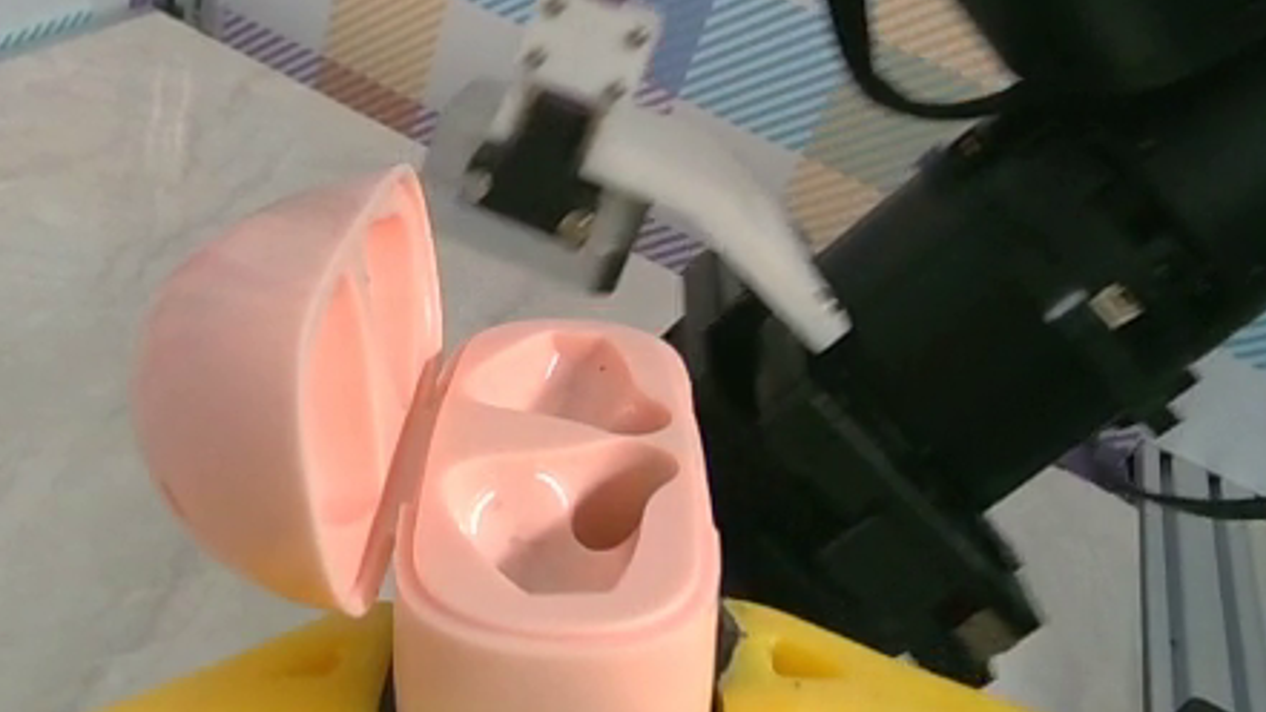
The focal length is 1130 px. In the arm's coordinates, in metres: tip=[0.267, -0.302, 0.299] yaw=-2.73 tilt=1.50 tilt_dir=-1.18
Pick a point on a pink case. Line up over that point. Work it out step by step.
Pink case: at (558, 687)
Where the gripper would land: (556, 671)
Offset right in the picture ≈ -0.007 m
Offset up in the picture ≈ -0.021 m
Picture right, in the arm's axes = (cos(yaw), sin(yaw)) = (cos(-2.73), sin(-2.73)) = (-0.916, -0.400)
Picture up, in the arm's axes = (-sin(yaw), cos(yaw)) = (0.400, -0.916)
Move = offset right × picture right + offset up × picture up = -0.007 × (-0.916, -0.400) + (-0.021) × (0.400, -0.916) = (-0.002, 0.022) m
Goal = tip + move = (0.267, -0.302) + (-0.002, 0.022) = (0.265, -0.280) m
Distance to move = √((-0.002)² + 0.022²) = 0.022 m
Lined up before moving (within 0.02 m)? 0.022 ≥ 0.02, so no
